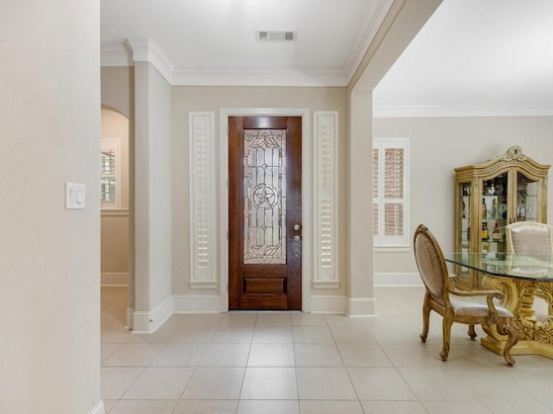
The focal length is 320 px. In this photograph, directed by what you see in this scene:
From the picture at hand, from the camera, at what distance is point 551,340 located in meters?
2.61

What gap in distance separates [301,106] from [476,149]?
311 centimetres

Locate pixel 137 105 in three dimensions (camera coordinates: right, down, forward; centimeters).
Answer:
(-134, -98, 310)

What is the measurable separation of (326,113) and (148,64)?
1.93 m

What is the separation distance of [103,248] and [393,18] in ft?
15.4

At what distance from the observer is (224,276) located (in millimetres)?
3700

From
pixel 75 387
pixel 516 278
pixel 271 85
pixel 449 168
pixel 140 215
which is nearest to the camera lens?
pixel 75 387

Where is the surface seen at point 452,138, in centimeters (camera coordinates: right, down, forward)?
(272, -105, 506)

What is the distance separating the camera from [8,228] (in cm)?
114

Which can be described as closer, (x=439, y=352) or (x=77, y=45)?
(x=77, y=45)

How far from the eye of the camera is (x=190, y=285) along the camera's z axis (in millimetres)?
3676

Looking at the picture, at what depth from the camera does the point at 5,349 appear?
3.71ft

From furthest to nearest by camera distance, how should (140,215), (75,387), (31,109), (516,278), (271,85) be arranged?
(271,85) → (140,215) → (516,278) → (75,387) → (31,109)

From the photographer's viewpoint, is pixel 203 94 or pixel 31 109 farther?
pixel 203 94

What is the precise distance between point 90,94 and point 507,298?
342 cm

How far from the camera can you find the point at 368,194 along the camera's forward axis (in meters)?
3.57

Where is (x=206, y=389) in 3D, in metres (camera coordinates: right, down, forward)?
(-0.46, 1.19, 2.10)

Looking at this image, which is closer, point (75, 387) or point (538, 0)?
point (75, 387)

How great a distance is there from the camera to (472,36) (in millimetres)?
3010

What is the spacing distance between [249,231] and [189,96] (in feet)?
5.57

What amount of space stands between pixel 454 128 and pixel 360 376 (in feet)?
14.0

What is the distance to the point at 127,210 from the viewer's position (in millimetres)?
4912

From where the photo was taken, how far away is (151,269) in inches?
124
